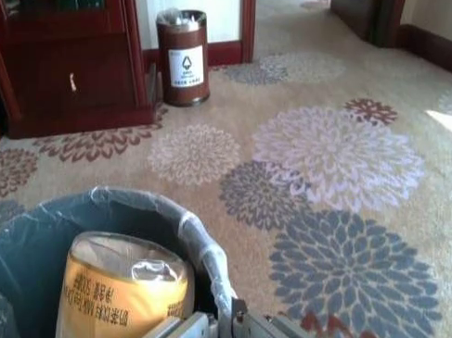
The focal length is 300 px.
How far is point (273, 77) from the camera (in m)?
1.531
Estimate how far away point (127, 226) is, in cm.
23.7
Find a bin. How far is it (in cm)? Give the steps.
Location: (182, 42)
Edges: (161, 58), (207, 57)
Size in pixels = sqrt((207 - 161)^2 + (58 - 57)^2) = 46 px
True size: about 19.7 cm
Depth = focal length * true size / size in pixels = 300 * 19.7 / 46 = 128.5 cm
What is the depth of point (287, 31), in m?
2.061
